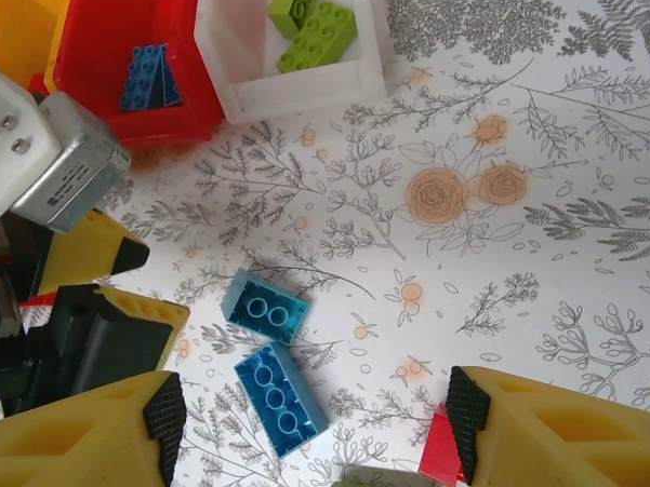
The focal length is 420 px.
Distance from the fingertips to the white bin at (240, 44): 29.4 centimetres.
